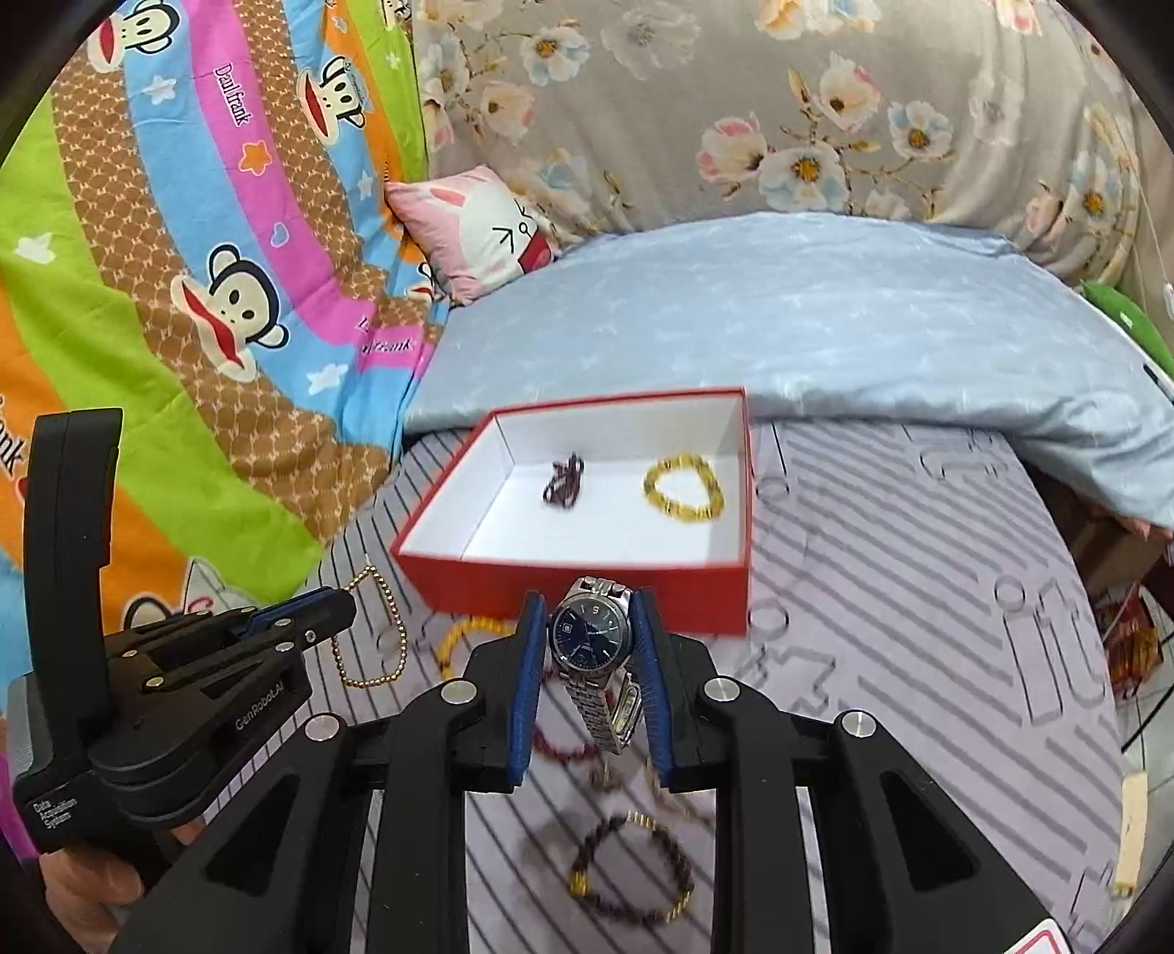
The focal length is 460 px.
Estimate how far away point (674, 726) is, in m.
0.072
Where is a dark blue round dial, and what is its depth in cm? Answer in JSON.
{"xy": [588, 627], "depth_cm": 11.4}
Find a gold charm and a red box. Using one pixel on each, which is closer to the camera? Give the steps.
Gold charm: at (695, 514), depth ~ 32.9 cm
Red box: at (483, 538), depth ~ 37.2 cm
Compare the depths: 32.9 < 37.2
Closer: gold charm
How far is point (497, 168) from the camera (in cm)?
95.5
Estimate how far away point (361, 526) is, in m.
0.430
